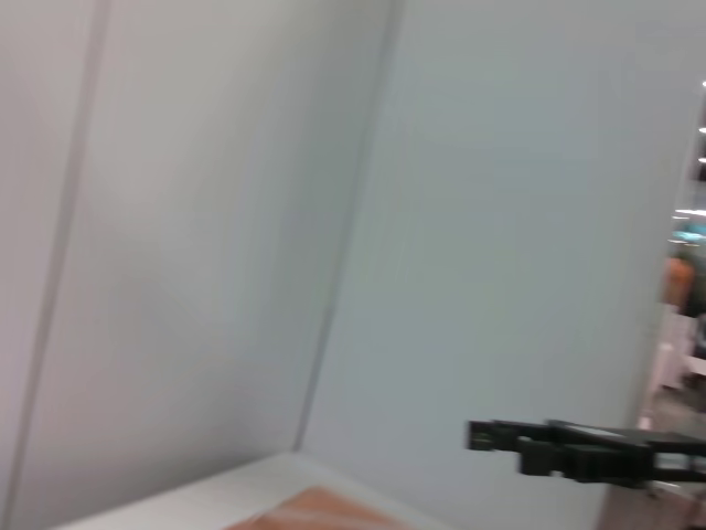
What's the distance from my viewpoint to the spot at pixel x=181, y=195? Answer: 71.4 centimeters
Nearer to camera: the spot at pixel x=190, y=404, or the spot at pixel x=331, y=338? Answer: The spot at pixel x=190, y=404
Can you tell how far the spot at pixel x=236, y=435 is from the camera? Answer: 87.8 centimeters
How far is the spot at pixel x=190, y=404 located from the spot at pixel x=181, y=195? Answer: 25.5 centimeters
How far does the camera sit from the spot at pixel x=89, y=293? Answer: 66.2 centimeters
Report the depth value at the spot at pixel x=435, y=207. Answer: 87.5 centimeters
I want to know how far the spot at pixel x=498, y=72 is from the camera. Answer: 83.2 centimeters
